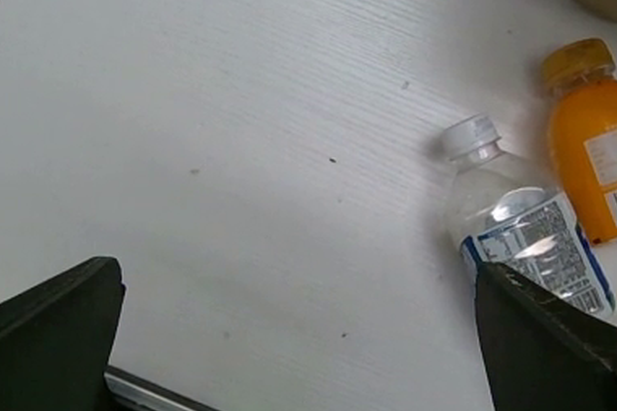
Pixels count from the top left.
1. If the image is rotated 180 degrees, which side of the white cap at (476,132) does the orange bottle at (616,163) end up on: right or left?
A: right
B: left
B
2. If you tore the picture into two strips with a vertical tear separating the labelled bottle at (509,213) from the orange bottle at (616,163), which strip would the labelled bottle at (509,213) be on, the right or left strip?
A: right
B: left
B
